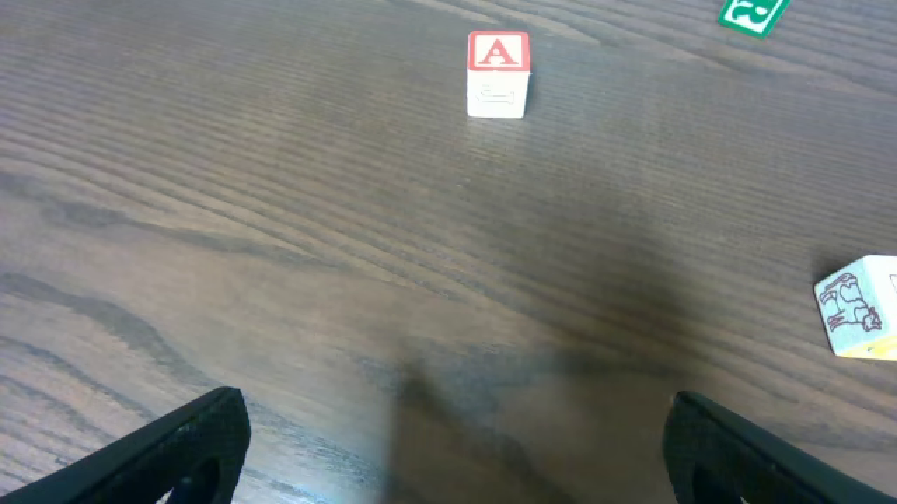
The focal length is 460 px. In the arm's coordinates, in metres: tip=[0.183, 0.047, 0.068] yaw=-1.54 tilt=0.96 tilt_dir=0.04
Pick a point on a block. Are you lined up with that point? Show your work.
Block: at (496, 48)
Going straight down, the gripper lands at: (452, 451)
Gap right in the image ≈ 0.022 m
Gap up in the image ≈ 0.179 m
Image right, in the arm's axes = (cos(yaw), sin(yaw)) = (cos(-1.54), sin(-1.54)) = (0.031, -1.000)
Image up, in the arm's axes = (-sin(yaw), cos(yaw)) = (1.000, 0.031)
Move = gap right × image right + gap up × image up = 0.022 × (0.031, -1.000) + 0.179 × (1.000, 0.031) = (0.180, -0.016) m
Goal = tip + move = (0.183, 0.047) + (0.180, -0.016) = (0.363, 0.031) m
Distance to move = √(0.180² + (-0.016)²) = 0.181 m
Lined up (within 0.02 m)? 0.181 ≥ 0.02, so no
